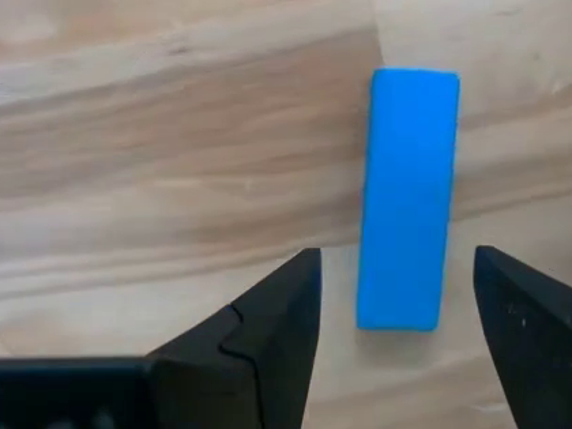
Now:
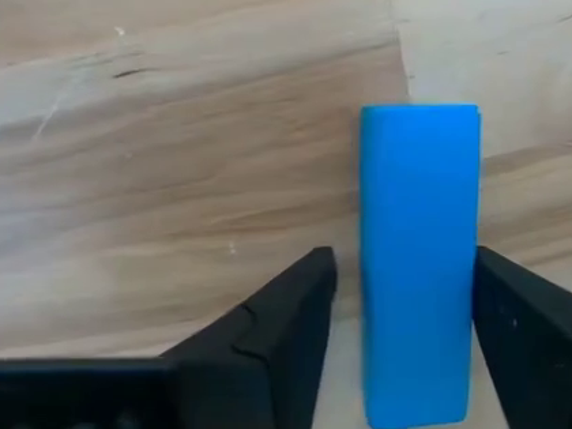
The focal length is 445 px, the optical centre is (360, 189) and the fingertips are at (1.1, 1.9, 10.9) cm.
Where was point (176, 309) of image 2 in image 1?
[201, 231]
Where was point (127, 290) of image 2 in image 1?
[166, 214]
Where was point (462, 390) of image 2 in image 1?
[434, 304]
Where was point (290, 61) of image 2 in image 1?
[297, 44]
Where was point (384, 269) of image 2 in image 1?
[377, 208]
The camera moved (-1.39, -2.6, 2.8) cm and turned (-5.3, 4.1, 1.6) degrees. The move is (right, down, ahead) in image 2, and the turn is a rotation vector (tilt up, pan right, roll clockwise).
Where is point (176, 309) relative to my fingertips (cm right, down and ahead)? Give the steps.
In image 1: (201, 231)
Lens distortion: small
With the camera's turn undone = (201, 231) rotated by (5.3, -4.1, -1.6) degrees = (166, 195)
Parallax in y = 195 - 309 = -114 px
Pixels from centre = 195 - 189 = 6 px
Depth = (focal length · move down - pixels from centre · move ahead) / parallax = (445 · (-2.6) - 6 · 2.8) / (-114) = (-1157 - 16.8) / (-114) = -1173.8 / (-114) = 10.3 cm
Right of the camera = (x - centre x) · depth / focal length = (176 - 360) · 10.3 / 445 = -4.3 cm
Down from the camera = (y - centre y) · depth / focal length = (309 - 189) · 10.3 / 445 = 2.8 cm
From the fingertips = (right, down, depth) - fingertips = (-4.3, 2.8, 10.3) - (1.1, 1.9, 10.9) = (-5.4, 0.9, -0.6) cm
Would the fingertips close on that exact spot? no
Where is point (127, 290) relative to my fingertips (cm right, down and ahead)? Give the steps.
In image 1: (166, 214)
Lens distortion: small
With the camera's turn undone = (166, 214) rotated by (5.3, -4.1, -1.6) degrees = (127, 179)
Parallax in y = 179 - 290 = -111 px
Pixels from centre = 179 - 189 = -10 px
Depth = (focal length · move down - pixels from centre · move ahead) / parallax = (445 · (-2.6) - (-10) · 2.8) / (-111) = (-1157 - (-28)) / (-111) = -1129 / (-111) = 10.2 cm
Right of the camera = (x - centre x) · depth / focal length = (127 - 360) · 10.2 / 445 = -5.3 cm
Down from the camera = (y - centre y) · depth / focal length = (290 - 189) · 10.2 / 445 = 2.3 cm
From the fingertips = (right, down, depth) - fingertips = (-5.3, 2.3, 10.2) - (1.1, 1.9, 10.9) = (-6.4, 0.4, -0.7) cm
Would the fingertips close on that exact spot? no
